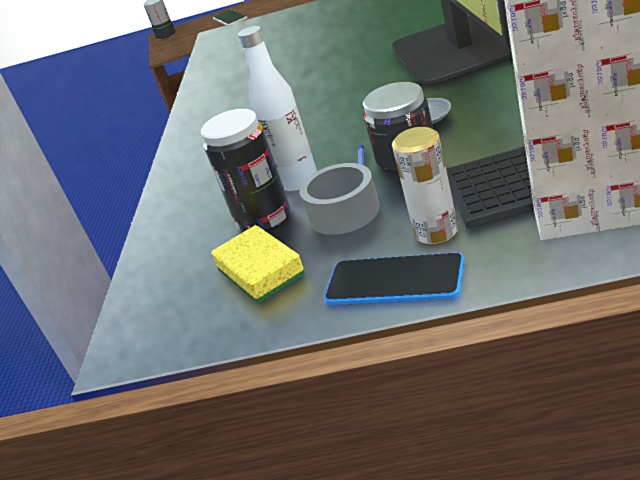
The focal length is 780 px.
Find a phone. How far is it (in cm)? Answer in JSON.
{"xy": [396, 279], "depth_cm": 87.9}
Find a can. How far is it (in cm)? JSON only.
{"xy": [425, 185], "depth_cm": 87.6}
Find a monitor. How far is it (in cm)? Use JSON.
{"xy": [456, 43], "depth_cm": 134.3}
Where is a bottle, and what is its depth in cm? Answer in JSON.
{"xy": [277, 113], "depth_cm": 105.4}
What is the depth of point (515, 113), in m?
1.13
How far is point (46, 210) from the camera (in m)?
2.12
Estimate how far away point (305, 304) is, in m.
0.90
